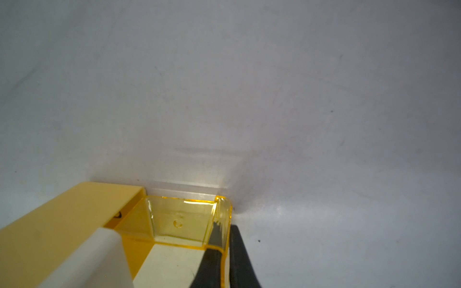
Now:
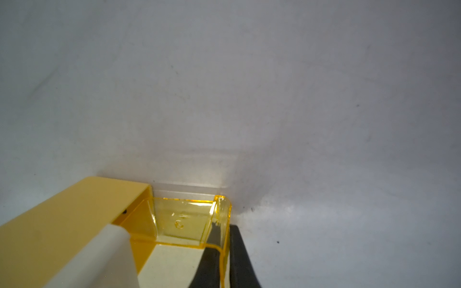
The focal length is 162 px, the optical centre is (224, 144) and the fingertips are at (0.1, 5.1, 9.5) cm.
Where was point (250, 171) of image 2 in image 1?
[244, 172]
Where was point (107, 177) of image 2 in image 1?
[101, 181]
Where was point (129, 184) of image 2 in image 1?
[122, 188]
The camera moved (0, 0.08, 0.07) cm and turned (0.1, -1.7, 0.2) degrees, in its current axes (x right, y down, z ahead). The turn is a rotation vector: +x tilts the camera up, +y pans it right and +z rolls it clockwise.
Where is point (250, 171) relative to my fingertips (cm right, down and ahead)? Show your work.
Same point in image 1: (244, 172)
Lens distortion: small
With the camera's turn undone = (244, 172) rotated by (-0.1, 1.7, -0.2) degrees = (249, 172)
Disparity in x = 249 - 250 = -1 px, too small to triangulate
Depth ≈ 9.4 cm
Right of the camera = (x - centre x) * depth / focal length = (250 - 224) * 9.4 / 162 = 1.5 cm
Down from the camera = (y - centre y) * depth / focal length = (171 - 144) * 9.4 / 162 = 1.6 cm
From the fingertips = (right, down, depth) - fingertips = (1.5, 1.6, 9.4) - (0.1, 5.1, 9.5) = (1.4, -3.5, -0.1) cm
Between the fingers? no
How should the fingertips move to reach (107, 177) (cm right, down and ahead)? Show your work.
Same point in image 1: (101, 181)
Lens distortion: small
With the camera's turn undone = (101, 181) rotated by (-0.1, 1.7, -0.2) degrees = (108, 181)
Disparity in y = 181 - 177 = 4 px, too small to triangulate
Depth ≈ 11.2 cm
Right of the camera = (x - centre x) * depth / focal length = (107 - 224) * 11.2 / 162 = -8.1 cm
Down from the camera = (y - centre y) * depth / focal length = (177 - 144) * 11.2 / 162 = 2.3 cm
From the fingertips = (right, down, depth) - fingertips = (-8.1, 2.3, 11.2) - (0.1, 5.1, 9.5) = (-8.2, -2.8, 1.7) cm
Between the fingers? no
